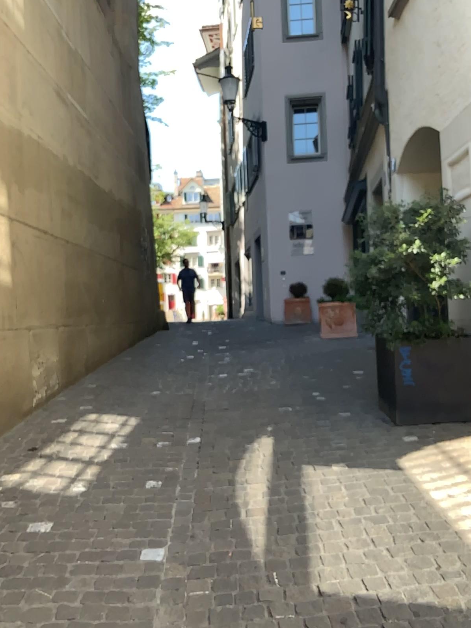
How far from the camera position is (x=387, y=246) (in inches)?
183

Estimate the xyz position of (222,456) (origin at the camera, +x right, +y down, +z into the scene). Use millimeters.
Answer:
(-87, 918, 4099)

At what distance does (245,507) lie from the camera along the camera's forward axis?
129 inches

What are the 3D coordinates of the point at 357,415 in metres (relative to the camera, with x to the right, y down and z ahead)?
(0.91, 0.76, 4.73)

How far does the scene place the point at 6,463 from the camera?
402 cm

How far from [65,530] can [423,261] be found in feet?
9.43

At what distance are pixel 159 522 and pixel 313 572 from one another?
0.91 meters

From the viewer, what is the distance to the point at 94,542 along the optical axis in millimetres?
2960

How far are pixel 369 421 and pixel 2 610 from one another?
2.85m

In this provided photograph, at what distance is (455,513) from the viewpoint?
2996 millimetres

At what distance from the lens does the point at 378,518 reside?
3.01 metres

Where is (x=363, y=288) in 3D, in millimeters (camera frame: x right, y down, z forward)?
(974, -194, 4805)

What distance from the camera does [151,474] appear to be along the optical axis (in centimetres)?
382

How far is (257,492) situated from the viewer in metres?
3.47

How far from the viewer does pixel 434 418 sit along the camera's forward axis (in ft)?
14.8
